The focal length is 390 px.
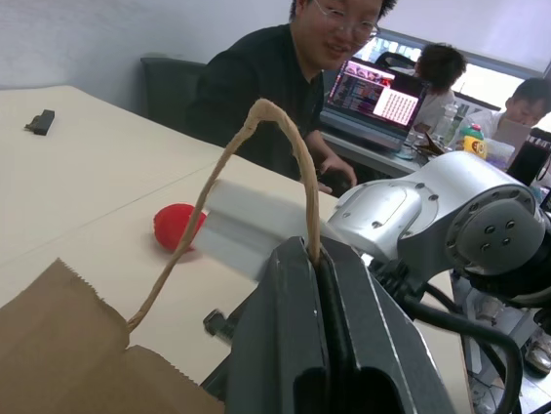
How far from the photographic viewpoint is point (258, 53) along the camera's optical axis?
874 millimetres

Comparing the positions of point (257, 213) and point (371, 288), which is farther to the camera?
point (257, 213)

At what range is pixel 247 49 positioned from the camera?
2.862 feet

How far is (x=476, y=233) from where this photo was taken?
0.21 meters

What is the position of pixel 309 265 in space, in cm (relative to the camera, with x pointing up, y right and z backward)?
(-1.1, 0.7, -7.6)

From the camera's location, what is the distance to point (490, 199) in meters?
0.20

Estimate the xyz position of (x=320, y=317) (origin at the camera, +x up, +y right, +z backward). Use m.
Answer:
(-0.018, 0.007, -0.064)

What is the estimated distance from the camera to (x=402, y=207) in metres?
0.21

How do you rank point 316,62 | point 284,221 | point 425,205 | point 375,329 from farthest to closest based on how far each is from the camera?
point 316,62 > point 425,205 > point 284,221 > point 375,329

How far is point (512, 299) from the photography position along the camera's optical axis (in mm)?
259

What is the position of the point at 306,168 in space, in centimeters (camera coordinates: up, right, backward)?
(0.9, 0.8, -9.6)

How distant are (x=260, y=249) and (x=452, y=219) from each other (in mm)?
118

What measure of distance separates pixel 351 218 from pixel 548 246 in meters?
0.13

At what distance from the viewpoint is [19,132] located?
0.56 meters

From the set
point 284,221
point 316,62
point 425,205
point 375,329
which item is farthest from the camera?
point 316,62

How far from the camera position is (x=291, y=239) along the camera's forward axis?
0.280ft

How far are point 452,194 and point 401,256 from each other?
0.04 meters

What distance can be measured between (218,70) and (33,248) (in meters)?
0.63

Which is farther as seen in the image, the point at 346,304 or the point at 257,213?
the point at 257,213

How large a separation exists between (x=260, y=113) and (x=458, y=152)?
0.17 meters

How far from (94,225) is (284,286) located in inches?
15.69

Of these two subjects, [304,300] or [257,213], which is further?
[257,213]

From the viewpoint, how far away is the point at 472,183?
208 mm
